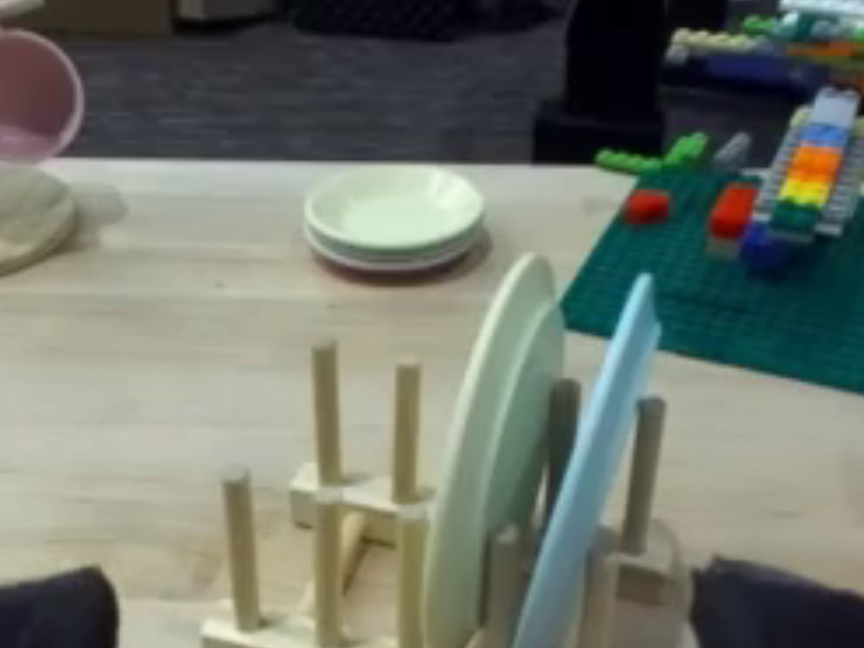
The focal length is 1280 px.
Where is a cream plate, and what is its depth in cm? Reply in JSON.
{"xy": [386, 208], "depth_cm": 57.9}
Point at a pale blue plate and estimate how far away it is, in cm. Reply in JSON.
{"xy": [610, 411], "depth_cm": 29.5}
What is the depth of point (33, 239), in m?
0.57
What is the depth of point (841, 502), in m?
0.44
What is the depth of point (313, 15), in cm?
311.3
